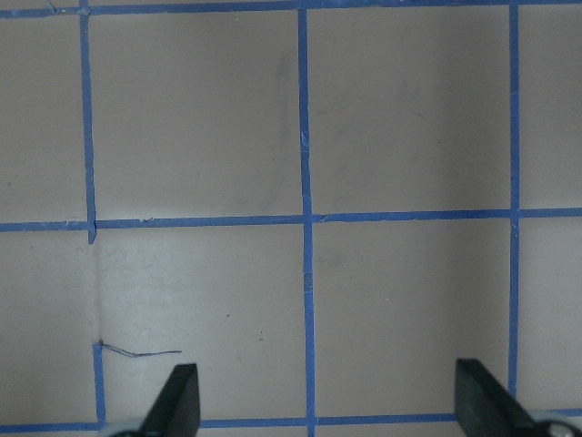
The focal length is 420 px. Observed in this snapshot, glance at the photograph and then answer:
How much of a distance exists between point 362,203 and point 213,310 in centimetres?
21.3

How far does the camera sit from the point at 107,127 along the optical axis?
0.47m

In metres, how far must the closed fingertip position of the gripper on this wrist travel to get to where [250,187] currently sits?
0.34

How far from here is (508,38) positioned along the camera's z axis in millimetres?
472

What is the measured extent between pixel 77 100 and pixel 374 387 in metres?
0.47

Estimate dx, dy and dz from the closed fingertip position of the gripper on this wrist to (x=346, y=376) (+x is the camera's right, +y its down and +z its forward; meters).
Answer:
(0.048, 0.129, 0.335)

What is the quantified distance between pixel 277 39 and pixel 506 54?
258 mm

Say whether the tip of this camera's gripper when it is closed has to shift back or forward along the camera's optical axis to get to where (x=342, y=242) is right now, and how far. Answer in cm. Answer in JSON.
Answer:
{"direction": "forward", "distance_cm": 32.5}

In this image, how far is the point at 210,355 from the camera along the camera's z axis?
0.49 m

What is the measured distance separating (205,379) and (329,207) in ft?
0.81

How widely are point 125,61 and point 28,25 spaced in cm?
11.4

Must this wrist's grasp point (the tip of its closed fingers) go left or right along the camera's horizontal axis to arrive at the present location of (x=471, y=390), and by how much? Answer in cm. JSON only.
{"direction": "right", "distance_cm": 4.4}

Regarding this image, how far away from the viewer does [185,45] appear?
46.9cm

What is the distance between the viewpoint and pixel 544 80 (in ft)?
1.56

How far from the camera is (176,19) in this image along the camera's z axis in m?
0.47

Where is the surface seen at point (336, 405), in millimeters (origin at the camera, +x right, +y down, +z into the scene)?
(47, 224, 496)

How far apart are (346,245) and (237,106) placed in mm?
200

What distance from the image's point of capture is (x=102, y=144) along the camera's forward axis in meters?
0.47

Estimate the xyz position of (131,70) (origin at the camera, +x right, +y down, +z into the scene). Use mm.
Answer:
(-185, -163, 470)

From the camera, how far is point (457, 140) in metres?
0.48

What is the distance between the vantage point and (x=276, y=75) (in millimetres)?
472

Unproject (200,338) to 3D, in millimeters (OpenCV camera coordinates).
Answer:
(-112, 143, 490)
